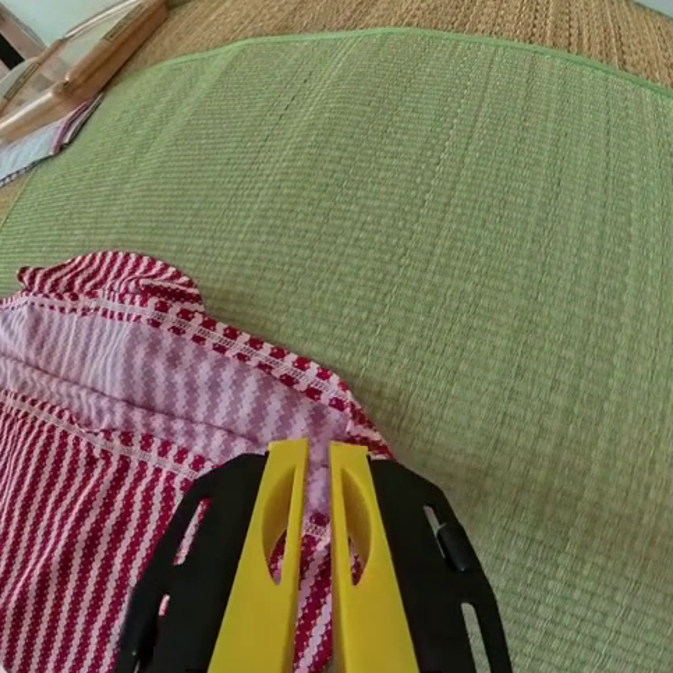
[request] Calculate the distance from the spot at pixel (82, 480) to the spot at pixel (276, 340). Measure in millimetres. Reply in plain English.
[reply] About 201 millimetres apart.
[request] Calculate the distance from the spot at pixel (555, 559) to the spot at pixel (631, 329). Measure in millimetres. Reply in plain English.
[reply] About 157 millimetres apart.
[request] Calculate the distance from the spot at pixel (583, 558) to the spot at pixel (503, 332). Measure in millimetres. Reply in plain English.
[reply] About 146 millimetres apart.
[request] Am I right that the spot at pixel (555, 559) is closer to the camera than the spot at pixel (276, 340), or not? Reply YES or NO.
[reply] YES
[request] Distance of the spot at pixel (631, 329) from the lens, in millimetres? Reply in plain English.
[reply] Depth: 223 millimetres.
